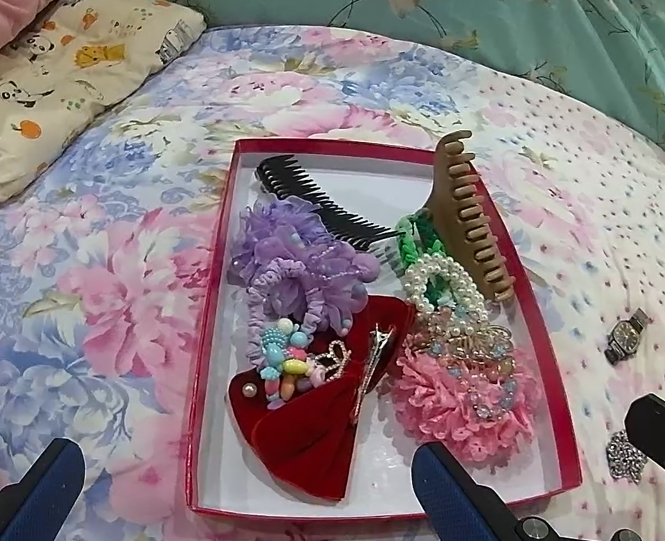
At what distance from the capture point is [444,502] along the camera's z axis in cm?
8.6

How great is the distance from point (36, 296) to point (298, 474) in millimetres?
216

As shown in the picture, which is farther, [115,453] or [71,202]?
[71,202]

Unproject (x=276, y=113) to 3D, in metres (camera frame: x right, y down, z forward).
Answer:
(-0.054, -0.172, 0.407)

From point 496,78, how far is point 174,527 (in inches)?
24.25

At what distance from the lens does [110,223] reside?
27.6 cm

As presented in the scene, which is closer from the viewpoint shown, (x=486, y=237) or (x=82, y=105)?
(x=486, y=237)

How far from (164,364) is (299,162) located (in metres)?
0.206

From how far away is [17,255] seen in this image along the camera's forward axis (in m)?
0.243

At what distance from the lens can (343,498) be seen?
0.174 meters

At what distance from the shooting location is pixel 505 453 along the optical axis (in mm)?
183

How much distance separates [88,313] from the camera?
221 millimetres

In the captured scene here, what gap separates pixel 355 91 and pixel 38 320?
1.356 ft

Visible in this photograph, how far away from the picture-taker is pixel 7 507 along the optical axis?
0.168ft

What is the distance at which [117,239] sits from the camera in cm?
26.5

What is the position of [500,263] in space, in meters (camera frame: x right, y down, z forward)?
(0.120, -0.008, 0.263)

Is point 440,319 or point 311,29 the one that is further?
point 311,29
